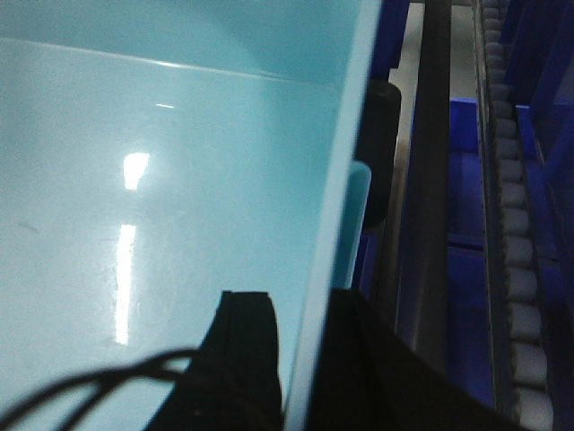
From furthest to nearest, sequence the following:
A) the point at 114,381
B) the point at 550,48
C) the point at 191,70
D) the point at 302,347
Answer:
the point at 550,48, the point at 191,70, the point at 114,381, the point at 302,347

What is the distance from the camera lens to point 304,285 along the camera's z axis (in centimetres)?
18.8

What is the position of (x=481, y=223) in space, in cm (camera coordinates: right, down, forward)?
(20.6, 2.3, 46.5)

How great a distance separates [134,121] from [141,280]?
7.5 centimetres

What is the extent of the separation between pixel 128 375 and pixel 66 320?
36 mm

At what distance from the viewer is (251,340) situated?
0.09m

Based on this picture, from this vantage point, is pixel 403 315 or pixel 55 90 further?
pixel 403 315

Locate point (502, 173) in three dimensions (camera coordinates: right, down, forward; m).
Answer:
(0.244, -0.031, 0.498)

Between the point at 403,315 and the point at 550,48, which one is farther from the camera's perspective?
the point at 550,48

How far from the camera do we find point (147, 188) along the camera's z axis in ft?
0.67

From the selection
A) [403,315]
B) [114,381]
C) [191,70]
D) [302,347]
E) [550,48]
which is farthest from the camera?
[550,48]

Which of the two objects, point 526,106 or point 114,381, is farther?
point 526,106

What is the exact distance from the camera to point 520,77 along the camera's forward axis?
51.9cm

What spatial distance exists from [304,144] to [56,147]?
116 mm

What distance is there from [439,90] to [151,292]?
1.315 ft

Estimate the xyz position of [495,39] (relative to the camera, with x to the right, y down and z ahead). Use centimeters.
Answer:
(28.4, -21.7, 60.0)

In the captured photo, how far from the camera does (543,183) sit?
0.43 m

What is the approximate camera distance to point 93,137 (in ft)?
0.68

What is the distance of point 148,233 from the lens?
20.0 centimetres

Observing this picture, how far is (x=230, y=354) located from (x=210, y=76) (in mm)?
169

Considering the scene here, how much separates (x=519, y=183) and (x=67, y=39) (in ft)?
1.52

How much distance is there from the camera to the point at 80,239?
0.654 feet

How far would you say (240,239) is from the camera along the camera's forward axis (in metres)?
0.20
